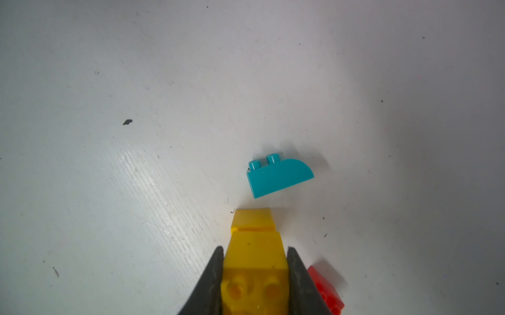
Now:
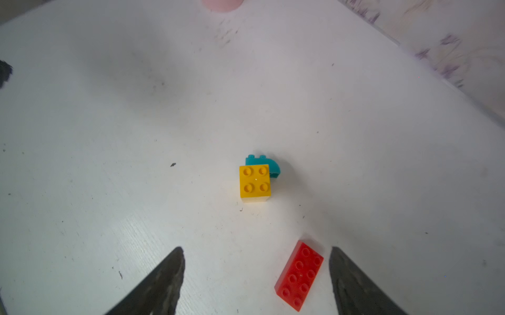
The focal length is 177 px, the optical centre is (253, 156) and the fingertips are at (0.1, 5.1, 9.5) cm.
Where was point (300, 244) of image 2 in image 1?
[312, 271]
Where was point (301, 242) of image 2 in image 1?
[313, 269]
